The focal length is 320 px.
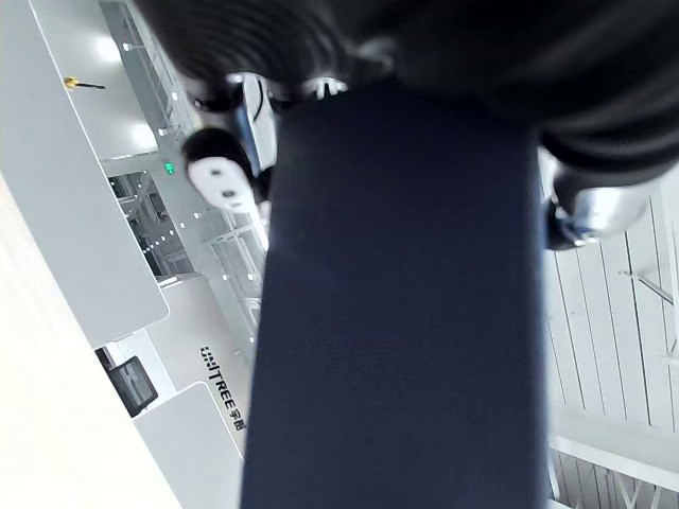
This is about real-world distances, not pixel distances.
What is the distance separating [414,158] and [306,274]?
0.032 m

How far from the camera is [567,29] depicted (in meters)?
0.043

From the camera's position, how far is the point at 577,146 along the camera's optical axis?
5.7 centimetres

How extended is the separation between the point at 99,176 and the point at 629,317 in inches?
104.36

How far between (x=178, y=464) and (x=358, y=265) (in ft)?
3.868

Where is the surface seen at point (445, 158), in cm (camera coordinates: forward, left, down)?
(6.1, -1.9, -2.0)

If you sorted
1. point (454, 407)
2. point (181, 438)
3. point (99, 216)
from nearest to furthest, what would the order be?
point (454, 407), point (99, 216), point (181, 438)

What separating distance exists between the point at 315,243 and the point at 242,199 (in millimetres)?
42

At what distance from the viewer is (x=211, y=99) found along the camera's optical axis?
77mm

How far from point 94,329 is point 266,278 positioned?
98.5cm

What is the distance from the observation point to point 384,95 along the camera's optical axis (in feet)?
0.220

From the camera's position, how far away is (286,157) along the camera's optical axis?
2.85 inches

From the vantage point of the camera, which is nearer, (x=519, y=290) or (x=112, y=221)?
(x=519, y=290)

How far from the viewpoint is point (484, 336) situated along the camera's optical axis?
2.19 inches

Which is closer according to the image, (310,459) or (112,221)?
(310,459)

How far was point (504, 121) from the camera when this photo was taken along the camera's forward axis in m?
0.058

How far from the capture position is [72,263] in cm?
78.9

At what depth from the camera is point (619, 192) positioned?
2.47 inches

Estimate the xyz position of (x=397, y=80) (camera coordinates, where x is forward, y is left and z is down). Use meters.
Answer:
(0.065, -0.010, -0.037)

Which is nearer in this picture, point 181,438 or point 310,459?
point 310,459

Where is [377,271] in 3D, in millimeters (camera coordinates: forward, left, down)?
(62, -6, 2)

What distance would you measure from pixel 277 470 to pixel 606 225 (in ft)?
0.297

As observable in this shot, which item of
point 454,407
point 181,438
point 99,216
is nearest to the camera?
point 454,407
